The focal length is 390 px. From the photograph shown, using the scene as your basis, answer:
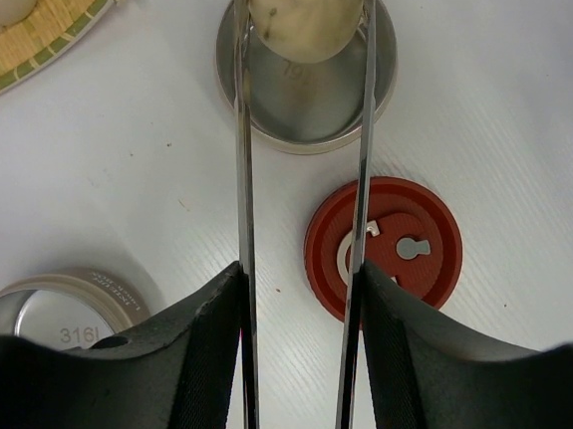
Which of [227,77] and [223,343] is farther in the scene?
[227,77]

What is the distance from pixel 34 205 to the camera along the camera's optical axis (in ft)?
0.988

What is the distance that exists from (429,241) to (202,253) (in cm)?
17.0

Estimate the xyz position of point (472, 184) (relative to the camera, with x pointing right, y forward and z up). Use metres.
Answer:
(0.142, 0.292, 0.023)

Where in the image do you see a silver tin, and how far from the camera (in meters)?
[48, 313], 0.300 meters

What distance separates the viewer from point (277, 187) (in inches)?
11.65

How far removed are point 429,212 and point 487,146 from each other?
0.070m

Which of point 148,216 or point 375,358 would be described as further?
point 148,216

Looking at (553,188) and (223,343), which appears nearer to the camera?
(223,343)

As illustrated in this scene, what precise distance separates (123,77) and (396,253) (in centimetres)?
23.8

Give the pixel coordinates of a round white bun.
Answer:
(302,20)

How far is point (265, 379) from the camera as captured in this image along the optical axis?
1.013 ft

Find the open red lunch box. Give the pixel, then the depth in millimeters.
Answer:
(429, 224), 282 millimeters

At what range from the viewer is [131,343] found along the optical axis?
7.4 centimetres

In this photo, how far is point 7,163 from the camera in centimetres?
29.9

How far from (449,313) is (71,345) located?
0.963 ft

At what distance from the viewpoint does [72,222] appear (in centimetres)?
30.2

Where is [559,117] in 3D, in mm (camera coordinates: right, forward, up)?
(207, 286, 74)

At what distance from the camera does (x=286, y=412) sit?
311 mm

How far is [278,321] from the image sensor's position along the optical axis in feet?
0.999
